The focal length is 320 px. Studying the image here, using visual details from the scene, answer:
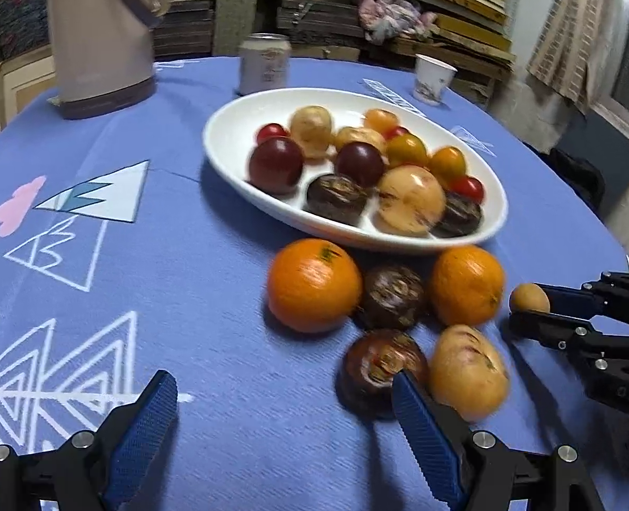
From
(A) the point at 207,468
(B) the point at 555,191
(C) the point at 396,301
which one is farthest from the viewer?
(B) the point at 555,191

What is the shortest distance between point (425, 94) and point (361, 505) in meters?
0.597

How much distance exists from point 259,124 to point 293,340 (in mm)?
223

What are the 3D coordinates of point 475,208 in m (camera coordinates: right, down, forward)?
(0.119, -0.036, 0.216)

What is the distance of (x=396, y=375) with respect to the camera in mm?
113

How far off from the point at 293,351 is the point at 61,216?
0.205 meters

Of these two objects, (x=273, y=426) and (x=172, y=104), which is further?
(x=172, y=104)

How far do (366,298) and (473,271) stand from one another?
0.195ft

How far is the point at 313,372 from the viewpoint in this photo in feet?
0.476

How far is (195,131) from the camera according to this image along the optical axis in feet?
0.995

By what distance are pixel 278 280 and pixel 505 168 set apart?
390mm

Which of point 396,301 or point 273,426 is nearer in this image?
point 273,426

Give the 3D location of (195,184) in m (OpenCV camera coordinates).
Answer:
(-0.091, -0.056, 0.235)

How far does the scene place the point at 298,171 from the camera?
21.2 cm

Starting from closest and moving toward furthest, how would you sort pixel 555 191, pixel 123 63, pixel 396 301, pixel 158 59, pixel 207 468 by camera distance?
1. pixel 207 468
2. pixel 396 301
3. pixel 123 63
4. pixel 555 191
5. pixel 158 59

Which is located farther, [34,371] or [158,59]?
[158,59]

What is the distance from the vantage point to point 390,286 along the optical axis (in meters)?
0.163

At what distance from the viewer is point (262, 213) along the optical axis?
220 mm

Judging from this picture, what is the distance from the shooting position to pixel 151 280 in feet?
0.547

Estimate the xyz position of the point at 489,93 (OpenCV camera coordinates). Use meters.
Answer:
(1.007, -0.935, 1.483)

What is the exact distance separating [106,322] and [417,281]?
0.552 ft

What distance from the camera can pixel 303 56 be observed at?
1228mm

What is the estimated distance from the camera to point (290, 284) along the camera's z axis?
0.461ft
